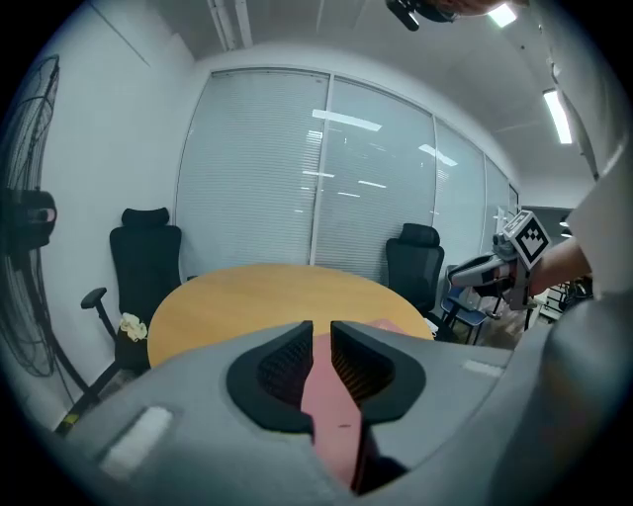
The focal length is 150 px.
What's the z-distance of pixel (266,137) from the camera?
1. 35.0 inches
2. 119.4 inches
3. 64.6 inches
1. 35.0 inches
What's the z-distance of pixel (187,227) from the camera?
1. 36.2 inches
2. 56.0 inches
1. 36.2 inches
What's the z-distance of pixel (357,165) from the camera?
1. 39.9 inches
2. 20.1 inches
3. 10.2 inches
1. 39.9 inches
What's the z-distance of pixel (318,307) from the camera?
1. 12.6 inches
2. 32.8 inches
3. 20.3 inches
3. 20.3 inches
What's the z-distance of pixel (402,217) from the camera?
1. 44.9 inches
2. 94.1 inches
1. 44.9 inches
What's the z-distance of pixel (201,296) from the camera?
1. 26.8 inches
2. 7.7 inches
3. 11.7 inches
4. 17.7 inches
4. 17.7 inches
